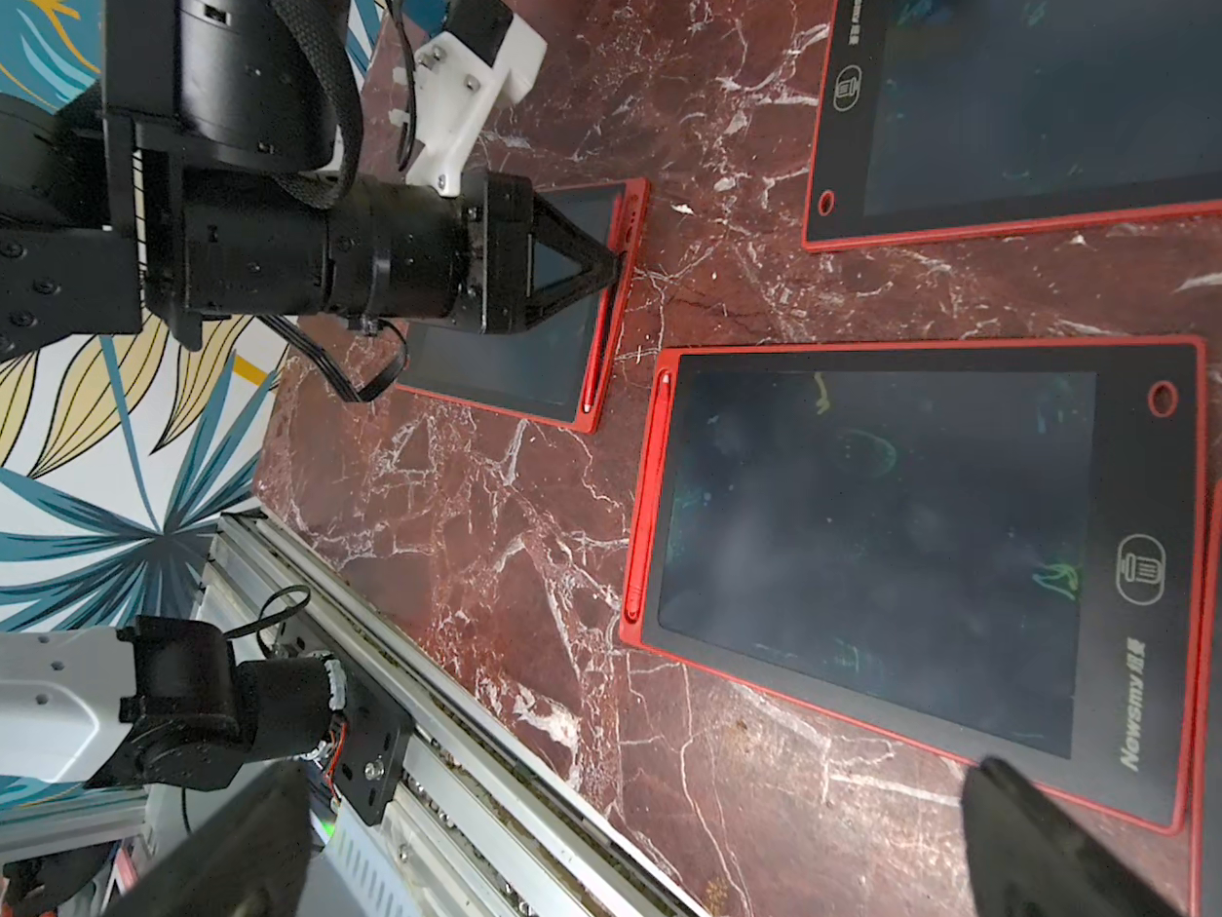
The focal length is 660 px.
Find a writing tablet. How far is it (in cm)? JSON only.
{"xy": [1196, 26], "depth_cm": 22.7}
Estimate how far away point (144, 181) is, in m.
0.23
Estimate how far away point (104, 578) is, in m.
0.64
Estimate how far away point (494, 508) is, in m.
0.42
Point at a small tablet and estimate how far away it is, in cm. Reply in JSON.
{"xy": [916, 546], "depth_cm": 25.4}
